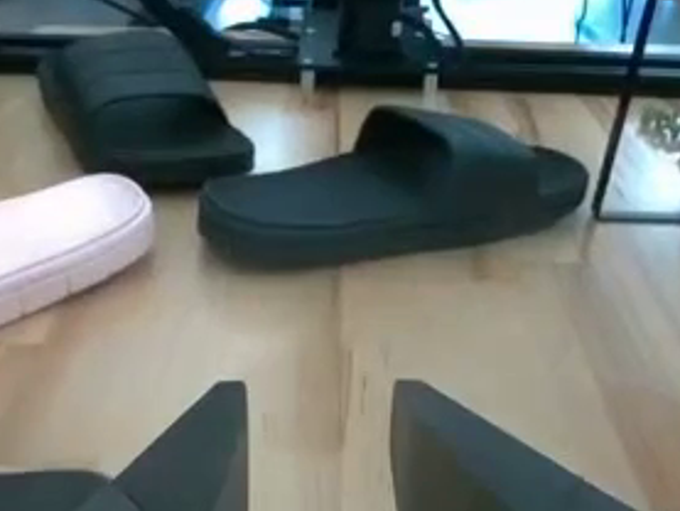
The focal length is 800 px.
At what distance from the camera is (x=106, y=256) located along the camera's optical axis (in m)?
0.383

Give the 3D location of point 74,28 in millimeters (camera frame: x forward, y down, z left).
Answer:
(794, -234, 273)

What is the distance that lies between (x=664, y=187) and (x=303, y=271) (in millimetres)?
270

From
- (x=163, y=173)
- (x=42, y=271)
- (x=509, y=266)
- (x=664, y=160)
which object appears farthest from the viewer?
(x=664, y=160)

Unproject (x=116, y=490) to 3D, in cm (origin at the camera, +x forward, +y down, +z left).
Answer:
(6.9, 2.1, 2.0)

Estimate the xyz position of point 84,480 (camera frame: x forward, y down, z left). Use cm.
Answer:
(25.2, 7.4, 8.4)

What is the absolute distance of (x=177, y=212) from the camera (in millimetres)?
486

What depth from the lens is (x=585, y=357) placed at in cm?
37.9

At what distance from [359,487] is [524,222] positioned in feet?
0.757

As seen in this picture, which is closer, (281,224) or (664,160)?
(281,224)

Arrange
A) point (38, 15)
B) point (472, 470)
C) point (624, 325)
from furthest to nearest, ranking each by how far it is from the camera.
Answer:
point (38, 15) → point (624, 325) → point (472, 470)

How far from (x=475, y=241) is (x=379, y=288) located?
0.077 meters

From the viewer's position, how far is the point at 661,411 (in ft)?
1.145

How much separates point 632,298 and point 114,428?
27.2cm

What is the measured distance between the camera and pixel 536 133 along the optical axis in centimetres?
63.9

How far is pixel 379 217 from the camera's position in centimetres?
43.7

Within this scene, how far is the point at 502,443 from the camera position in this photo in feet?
0.285

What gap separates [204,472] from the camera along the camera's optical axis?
7.5 cm

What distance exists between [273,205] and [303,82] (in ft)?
1.002

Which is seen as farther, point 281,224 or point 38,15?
point 38,15

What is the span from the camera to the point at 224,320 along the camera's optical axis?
0.385 meters

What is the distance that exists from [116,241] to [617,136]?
31.9cm

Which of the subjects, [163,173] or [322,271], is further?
[163,173]
